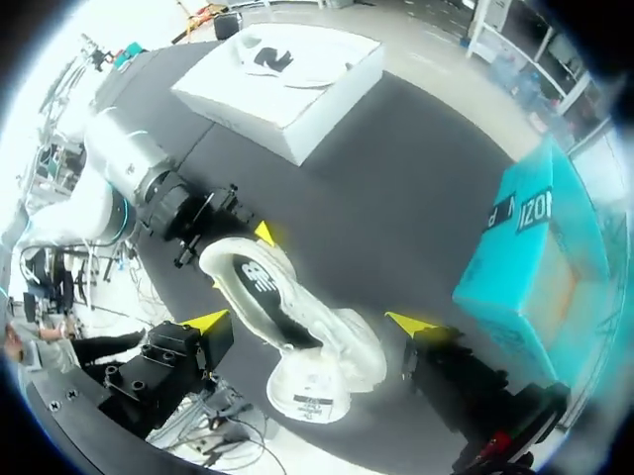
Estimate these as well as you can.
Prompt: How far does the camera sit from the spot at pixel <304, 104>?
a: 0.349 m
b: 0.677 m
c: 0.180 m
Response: a

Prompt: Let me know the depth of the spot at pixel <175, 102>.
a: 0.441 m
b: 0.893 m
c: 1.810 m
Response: a

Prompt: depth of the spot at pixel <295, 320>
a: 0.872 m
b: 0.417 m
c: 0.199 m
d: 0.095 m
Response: c

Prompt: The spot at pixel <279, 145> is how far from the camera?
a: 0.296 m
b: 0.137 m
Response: a

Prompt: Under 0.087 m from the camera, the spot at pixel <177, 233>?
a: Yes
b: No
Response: b

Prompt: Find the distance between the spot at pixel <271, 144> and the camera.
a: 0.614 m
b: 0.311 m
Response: b

